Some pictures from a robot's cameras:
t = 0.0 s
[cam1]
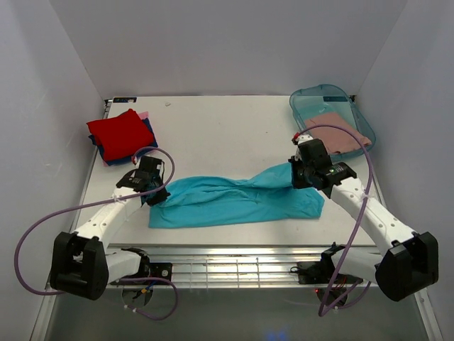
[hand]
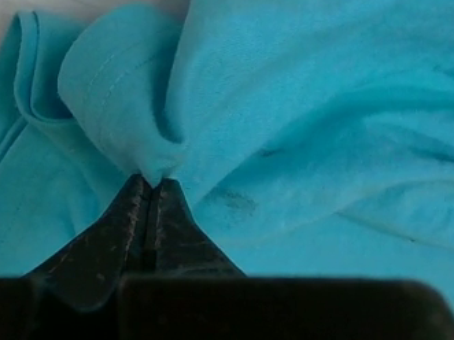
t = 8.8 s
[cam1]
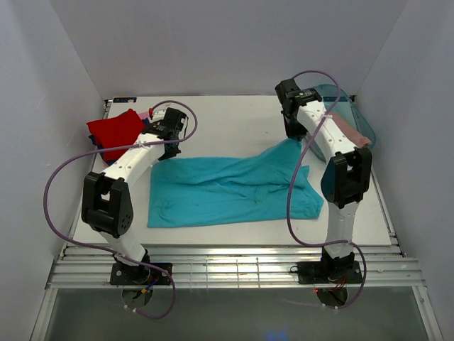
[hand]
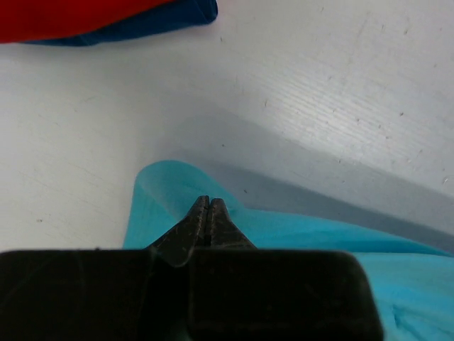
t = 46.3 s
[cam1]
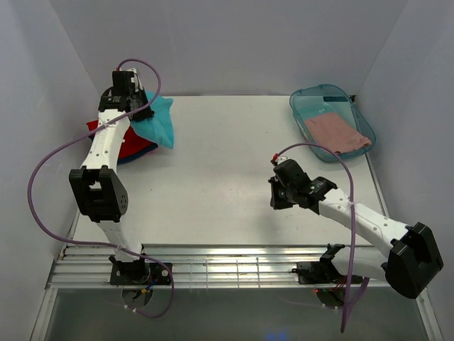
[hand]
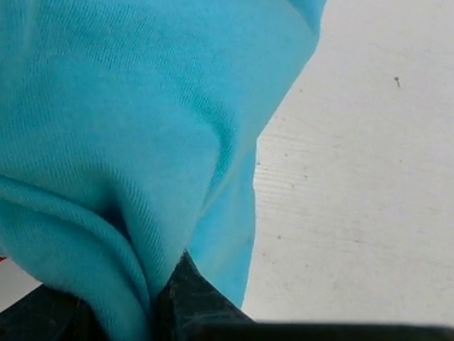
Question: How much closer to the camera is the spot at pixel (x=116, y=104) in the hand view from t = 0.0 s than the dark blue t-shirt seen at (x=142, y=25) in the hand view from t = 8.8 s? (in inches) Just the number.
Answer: 1.5

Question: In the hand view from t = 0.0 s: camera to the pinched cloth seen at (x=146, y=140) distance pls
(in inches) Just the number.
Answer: 6.1

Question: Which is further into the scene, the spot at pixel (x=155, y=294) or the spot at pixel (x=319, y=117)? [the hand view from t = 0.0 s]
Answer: spot at pixel (x=319, y=117)

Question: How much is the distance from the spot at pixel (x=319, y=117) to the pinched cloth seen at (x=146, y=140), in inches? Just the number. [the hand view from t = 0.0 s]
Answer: 2.7

